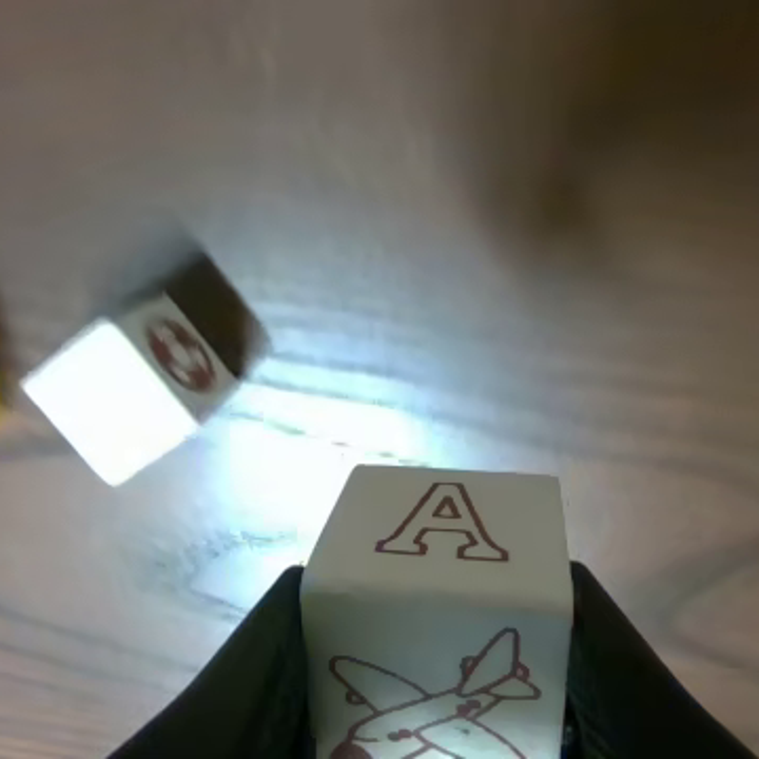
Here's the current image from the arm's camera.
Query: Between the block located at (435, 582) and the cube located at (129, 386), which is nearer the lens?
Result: block
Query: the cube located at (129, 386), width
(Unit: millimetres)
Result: 31
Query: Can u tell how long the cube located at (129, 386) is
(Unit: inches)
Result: 2.0
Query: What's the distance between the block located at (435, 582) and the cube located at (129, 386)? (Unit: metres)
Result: 0.103
